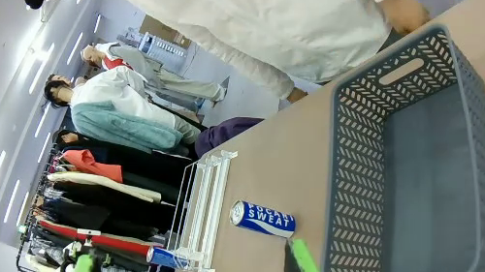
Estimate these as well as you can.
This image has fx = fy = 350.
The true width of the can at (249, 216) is 5.0 centimetres.
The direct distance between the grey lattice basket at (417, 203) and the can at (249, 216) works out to 31.3 centimetres.
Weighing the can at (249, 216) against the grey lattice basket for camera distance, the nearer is the grey lattice basket.
